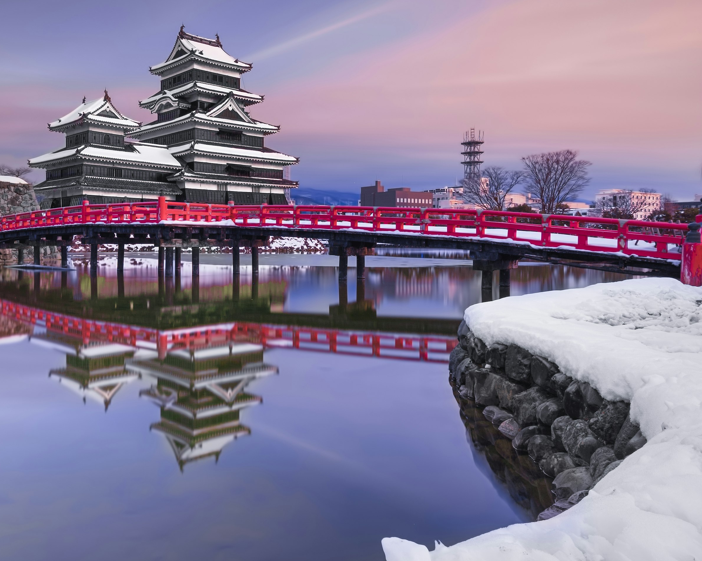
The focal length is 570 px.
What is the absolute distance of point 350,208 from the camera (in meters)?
21.7

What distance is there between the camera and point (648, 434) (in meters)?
4.59

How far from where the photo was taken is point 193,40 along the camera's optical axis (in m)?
47.7

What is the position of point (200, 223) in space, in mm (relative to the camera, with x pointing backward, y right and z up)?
(-23847, -6402, 2426)

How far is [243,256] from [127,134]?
14.2 meters

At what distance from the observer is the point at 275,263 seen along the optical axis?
4329cm

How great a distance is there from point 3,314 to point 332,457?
14.2m

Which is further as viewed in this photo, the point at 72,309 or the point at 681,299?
the point at 72,309

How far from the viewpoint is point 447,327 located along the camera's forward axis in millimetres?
16516

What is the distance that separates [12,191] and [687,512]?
1793 inches

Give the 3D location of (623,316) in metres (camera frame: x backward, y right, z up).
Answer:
(-8.78, 4.07, -0.53)

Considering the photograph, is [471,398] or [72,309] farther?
[72,309]

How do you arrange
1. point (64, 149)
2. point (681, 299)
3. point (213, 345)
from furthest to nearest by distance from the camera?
point (64, 149) > point (213, 345) > point (681, 299)

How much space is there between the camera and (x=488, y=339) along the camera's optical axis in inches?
334

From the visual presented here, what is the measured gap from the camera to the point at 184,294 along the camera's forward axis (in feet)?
74.6

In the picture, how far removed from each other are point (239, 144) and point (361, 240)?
28424 millimetres

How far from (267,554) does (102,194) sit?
4082 centimetres

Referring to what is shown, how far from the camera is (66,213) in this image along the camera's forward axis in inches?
1040

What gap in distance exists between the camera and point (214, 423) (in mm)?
8124

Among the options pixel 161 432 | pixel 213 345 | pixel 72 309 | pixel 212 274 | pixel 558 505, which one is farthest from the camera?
pixel 212 274

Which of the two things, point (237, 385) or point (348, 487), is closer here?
point (348, 487)

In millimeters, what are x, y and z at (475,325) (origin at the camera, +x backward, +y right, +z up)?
(-8927, 1913, -688)

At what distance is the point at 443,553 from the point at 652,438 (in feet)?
7.17
